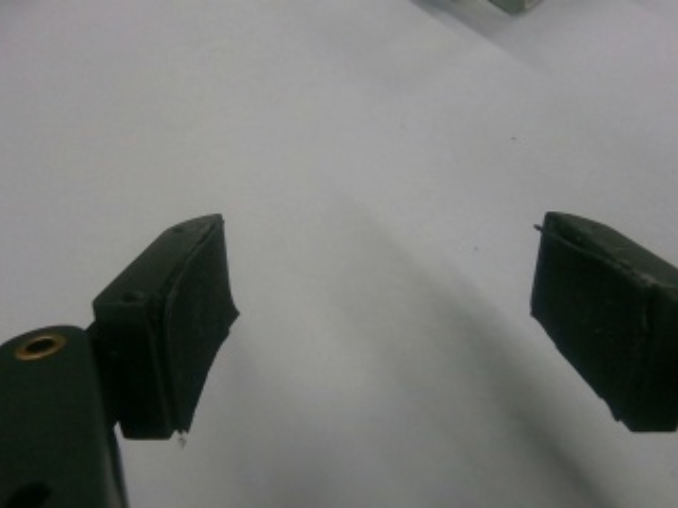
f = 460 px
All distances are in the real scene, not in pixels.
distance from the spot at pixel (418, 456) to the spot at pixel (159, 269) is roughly 83 mm
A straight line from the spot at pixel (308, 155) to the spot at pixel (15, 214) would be 127 mm long.
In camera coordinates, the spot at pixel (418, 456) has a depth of 120 mm.
